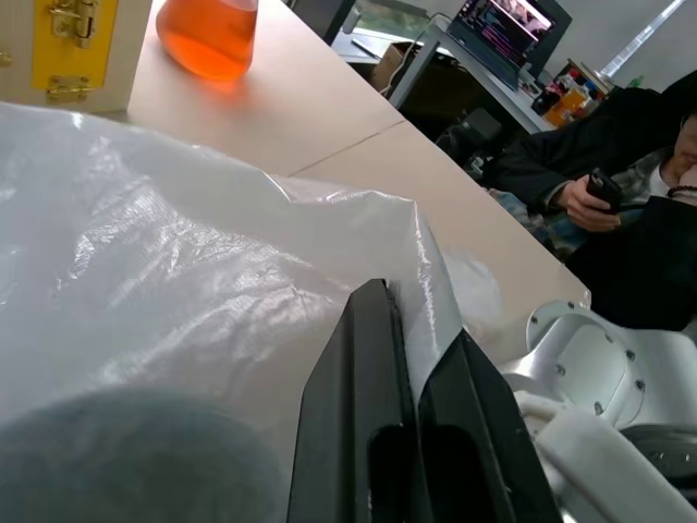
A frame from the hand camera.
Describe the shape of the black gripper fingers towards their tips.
Tapered and angular
Estimate the real-world distance between the person at pixel (632, 163) and the surface at (445, 394).
46.1 in
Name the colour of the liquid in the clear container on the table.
The liquid is orange.
What distance separates the surface at (609, 117) from the camera?
40.5 in
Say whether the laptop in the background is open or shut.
Open
Which one is closer to the lens, the surface at (610, 118) or the surface at (445, 394), in this image?
The surface at (445, 394)
